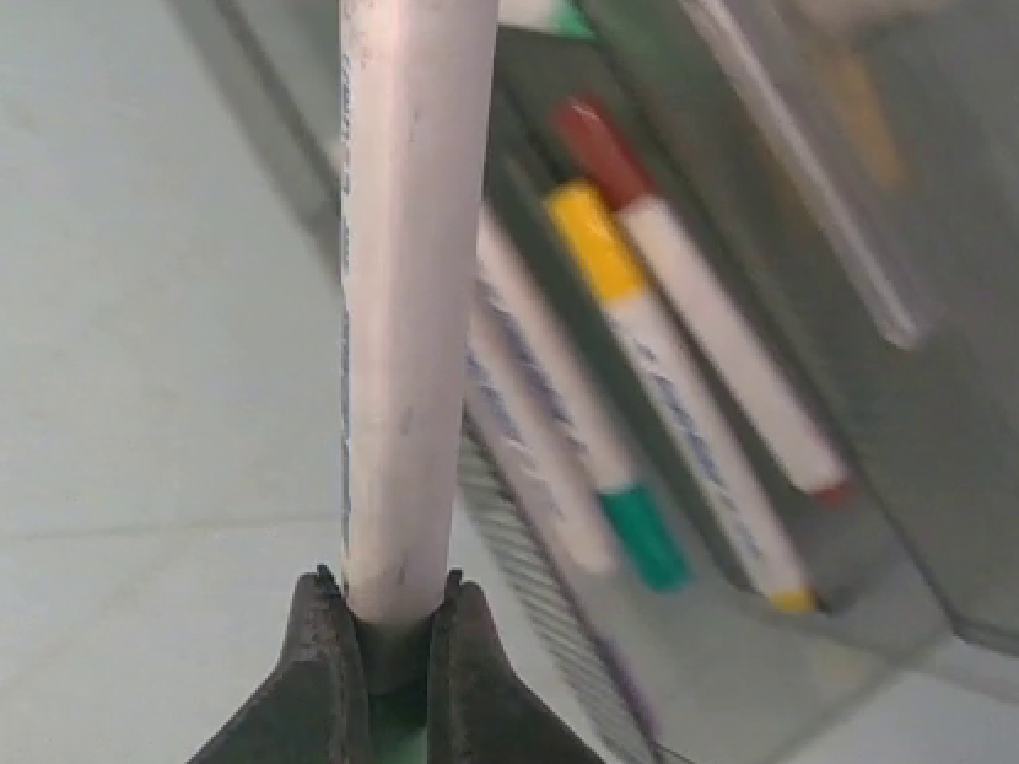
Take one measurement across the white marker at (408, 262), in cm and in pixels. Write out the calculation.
Physical size ≈ 1.2 cm
Opposite edges: (342, 262), (472, 262)
Size in the image = 472 - 342 = 130 px
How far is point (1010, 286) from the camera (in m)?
0.249
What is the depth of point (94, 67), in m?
0.300
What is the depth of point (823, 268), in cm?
19.3
